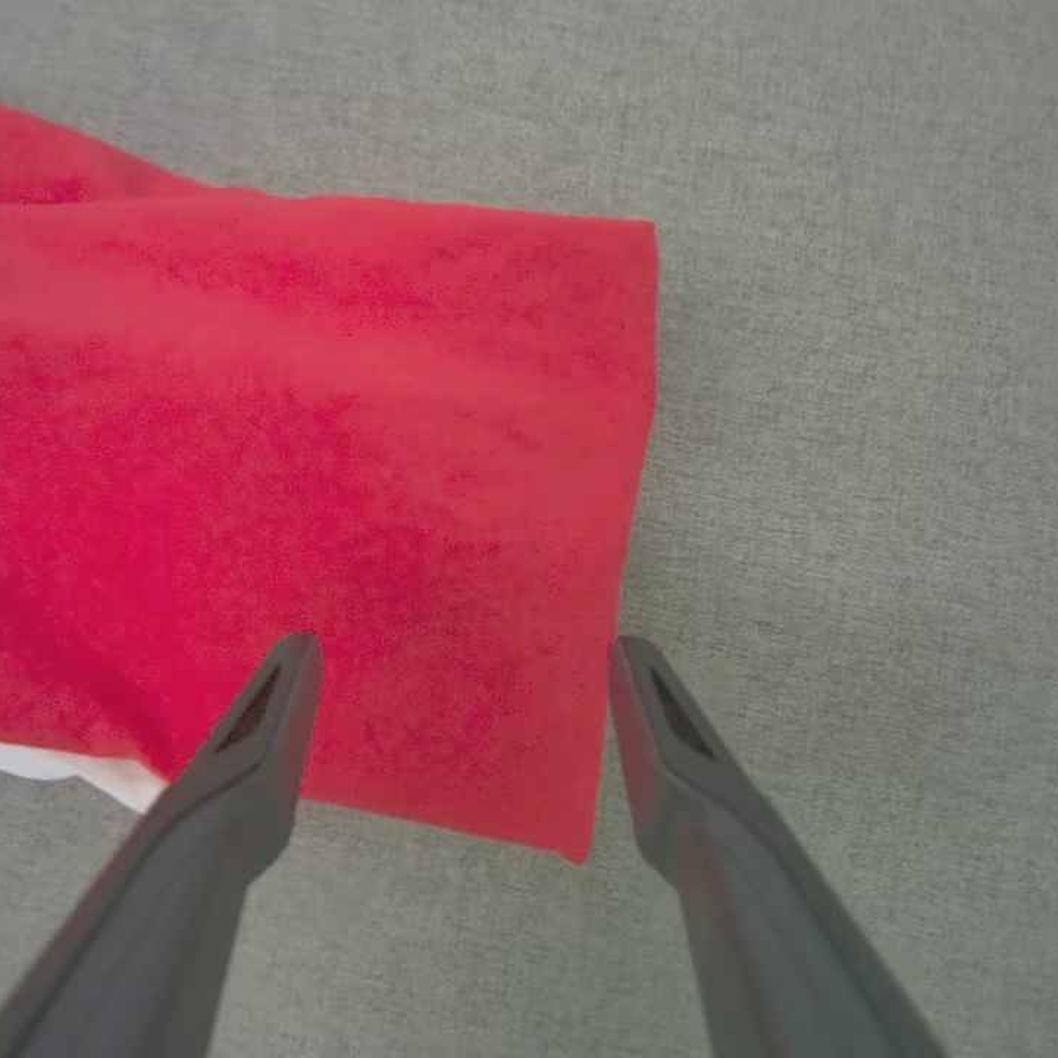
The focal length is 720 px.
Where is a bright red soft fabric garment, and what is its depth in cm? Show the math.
Pixel: (84, 435)
Edge pixels: (51, 747), (136, 159)
Size in pixels = √((136 − 51)² + (747 − 159)²) = 594 px
Actual size ≈ 13.2 cm
Depth = focal length × actual size / size in pixels = 720 × 13.2 / 594 = 16.0 cm
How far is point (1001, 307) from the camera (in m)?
0.175
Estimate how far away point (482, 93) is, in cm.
18.4
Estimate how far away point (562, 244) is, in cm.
14.7
